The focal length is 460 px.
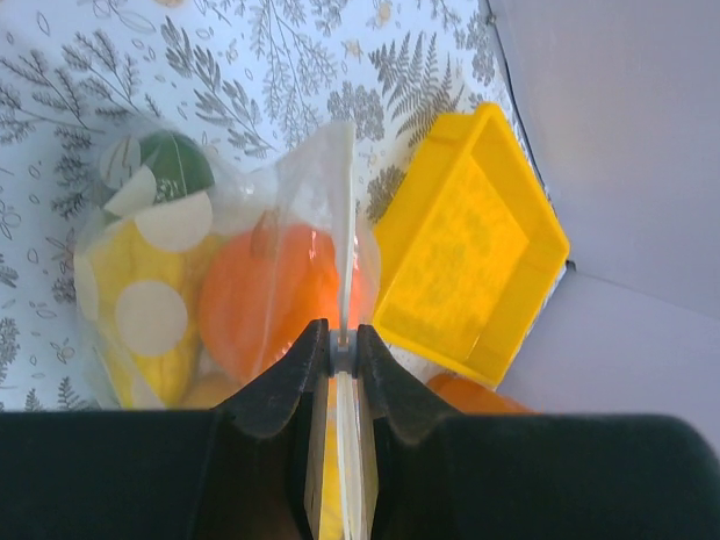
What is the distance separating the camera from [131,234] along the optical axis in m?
0.18

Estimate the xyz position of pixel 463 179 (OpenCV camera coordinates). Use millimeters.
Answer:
(122, -106, 540)

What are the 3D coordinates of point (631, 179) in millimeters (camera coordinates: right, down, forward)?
(359, -120, 610)

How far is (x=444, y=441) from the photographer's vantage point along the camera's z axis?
3.6 cm

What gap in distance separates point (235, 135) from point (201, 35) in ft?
0.22

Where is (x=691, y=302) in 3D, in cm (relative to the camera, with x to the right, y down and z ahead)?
(57.6, 5.7, 79.9)

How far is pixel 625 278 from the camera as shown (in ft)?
2.83

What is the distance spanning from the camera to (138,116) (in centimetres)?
27.5

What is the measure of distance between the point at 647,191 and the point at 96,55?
640 mm

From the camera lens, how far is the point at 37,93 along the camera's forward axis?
0.774 ft

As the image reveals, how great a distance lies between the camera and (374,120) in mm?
413

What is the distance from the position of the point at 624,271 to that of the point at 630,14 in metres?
0.54

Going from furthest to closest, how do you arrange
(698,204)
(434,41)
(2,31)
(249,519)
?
(698,204) → (434,41) → (2,31) → (249,519)

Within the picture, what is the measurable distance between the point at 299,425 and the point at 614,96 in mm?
565

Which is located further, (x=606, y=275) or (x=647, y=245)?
(x=606, y=275)

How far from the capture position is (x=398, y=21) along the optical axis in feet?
1.29

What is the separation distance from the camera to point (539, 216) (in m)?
0.61

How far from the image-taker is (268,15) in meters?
0.31

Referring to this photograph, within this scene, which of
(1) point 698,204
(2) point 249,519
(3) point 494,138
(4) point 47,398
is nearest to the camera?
(2) point 249,519

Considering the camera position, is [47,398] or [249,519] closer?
[249,519]

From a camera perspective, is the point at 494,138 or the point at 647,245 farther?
the point at 647,245

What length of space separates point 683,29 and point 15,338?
1.857 ft

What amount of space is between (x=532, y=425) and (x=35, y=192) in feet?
0.98
